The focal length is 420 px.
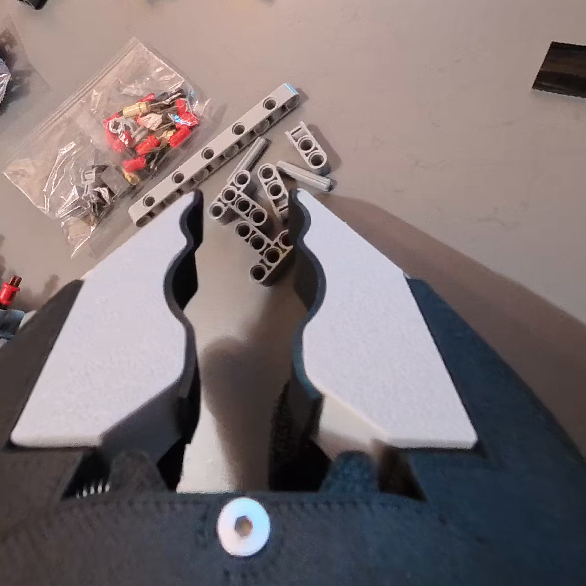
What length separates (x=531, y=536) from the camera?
0.197 feet

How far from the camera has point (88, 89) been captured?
19.2 cm

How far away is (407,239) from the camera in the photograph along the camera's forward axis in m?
0.15

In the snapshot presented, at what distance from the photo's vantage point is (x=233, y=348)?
156mm

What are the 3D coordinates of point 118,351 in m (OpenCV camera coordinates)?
(-0.032, 0.010, 0.075)

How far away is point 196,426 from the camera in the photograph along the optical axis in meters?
0.15

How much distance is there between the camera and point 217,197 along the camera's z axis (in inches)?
6.28

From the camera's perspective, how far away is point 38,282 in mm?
184

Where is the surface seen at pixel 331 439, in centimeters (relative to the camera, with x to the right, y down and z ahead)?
(0.6, 2.4, 7.5)

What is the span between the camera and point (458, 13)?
15.4 cm

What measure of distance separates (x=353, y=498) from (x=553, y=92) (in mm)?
148

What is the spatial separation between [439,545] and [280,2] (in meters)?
0.20

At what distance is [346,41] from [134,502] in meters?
0.18

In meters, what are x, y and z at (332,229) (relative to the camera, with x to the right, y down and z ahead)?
(0.010, -0.018, 0.111)

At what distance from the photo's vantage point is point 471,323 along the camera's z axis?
0.14 meters
